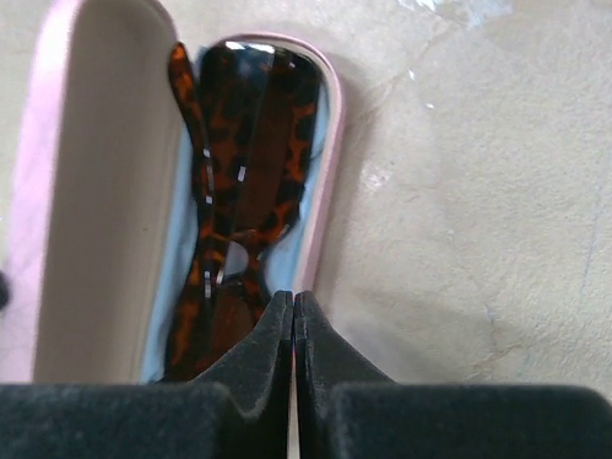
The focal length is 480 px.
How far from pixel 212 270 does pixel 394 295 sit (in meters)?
0.062

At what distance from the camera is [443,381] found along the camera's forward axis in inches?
6.19

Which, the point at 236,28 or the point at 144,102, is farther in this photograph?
the point at 236,28

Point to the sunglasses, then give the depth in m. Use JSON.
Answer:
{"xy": [247, 157], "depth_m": 0.160}

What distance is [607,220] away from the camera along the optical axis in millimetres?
137

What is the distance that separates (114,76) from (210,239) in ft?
0.187

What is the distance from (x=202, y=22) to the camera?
193 mm

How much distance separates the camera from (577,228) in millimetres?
140

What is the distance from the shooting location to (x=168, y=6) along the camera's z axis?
7.89 inches

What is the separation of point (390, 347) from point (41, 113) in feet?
0.413

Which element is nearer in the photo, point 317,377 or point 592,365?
point 317,377

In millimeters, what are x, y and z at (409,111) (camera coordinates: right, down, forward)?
(34, -39, 160)

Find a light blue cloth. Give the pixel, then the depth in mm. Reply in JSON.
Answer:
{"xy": [285, 260], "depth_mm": 167}

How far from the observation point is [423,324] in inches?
6.28

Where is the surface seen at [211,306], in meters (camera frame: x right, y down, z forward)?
(-0.031, 0.026, 0.159)

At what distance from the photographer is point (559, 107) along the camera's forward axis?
0.463ft

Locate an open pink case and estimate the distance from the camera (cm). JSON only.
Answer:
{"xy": [99, 169], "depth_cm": 13.2}

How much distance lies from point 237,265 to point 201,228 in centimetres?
1.7

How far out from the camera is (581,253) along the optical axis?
13.9 cm
